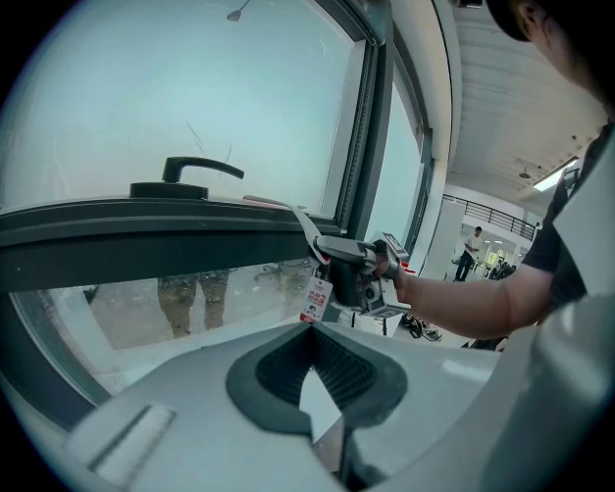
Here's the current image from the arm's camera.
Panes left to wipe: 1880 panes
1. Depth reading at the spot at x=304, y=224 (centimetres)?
24.3
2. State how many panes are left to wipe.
There are 1880 panes left to wipe.
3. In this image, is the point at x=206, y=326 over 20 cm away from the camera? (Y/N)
Y
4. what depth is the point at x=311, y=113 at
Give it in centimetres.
30.3
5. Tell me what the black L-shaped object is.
It is a window handle.
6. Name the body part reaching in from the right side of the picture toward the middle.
A person's arm
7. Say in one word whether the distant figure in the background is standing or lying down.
Standing
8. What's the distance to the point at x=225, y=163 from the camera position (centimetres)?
22.7
